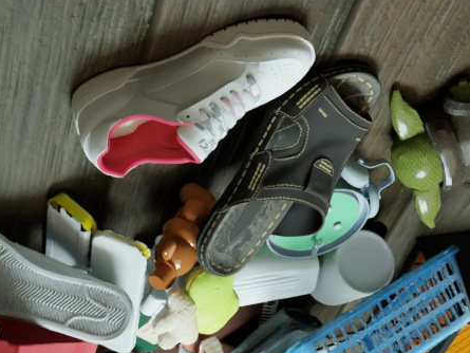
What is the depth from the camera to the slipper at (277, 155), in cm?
99.5
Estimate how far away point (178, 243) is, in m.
1.014
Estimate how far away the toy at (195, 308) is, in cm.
106.3
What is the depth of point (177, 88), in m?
0.856
